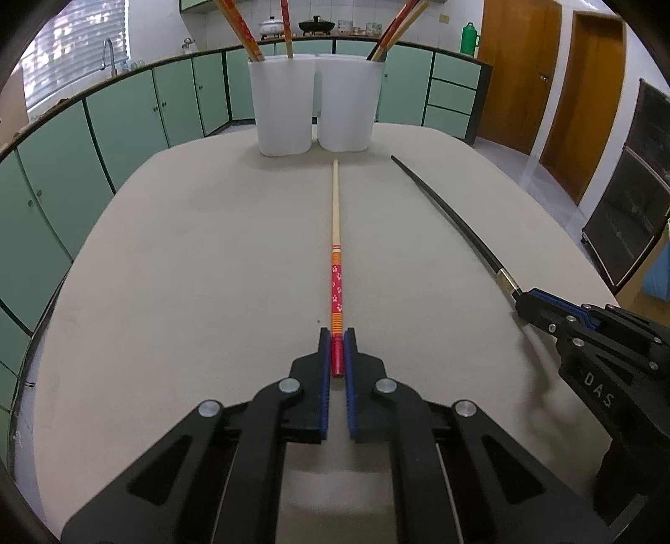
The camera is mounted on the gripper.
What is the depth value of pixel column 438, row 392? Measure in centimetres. 11.7 centimetres.
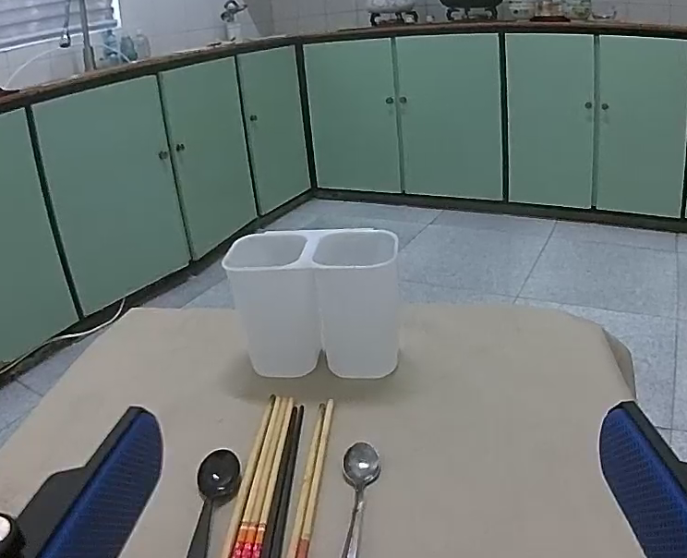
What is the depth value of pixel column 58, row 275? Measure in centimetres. 156.9 centimetres.
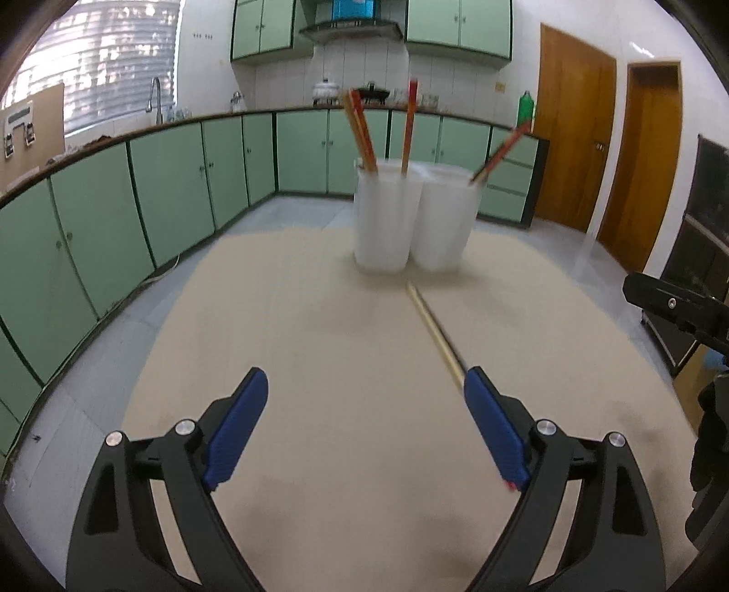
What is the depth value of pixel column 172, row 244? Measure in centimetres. 121.2 centimetres.
